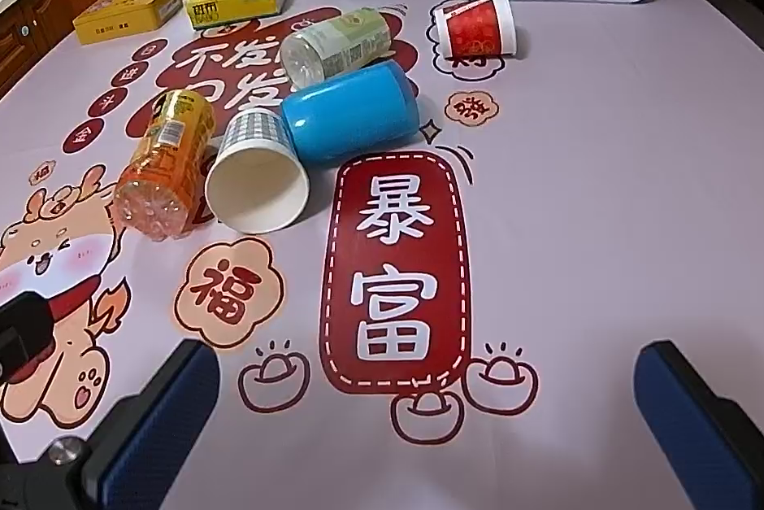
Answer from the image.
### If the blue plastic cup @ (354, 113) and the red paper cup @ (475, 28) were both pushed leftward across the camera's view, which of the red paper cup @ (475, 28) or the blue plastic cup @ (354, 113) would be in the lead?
the blue plastic cup

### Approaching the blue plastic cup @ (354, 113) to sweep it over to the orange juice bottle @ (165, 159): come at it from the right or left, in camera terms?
right

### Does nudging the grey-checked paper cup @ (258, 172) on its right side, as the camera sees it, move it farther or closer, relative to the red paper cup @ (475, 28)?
farther

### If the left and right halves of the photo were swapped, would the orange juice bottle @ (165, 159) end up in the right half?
yes

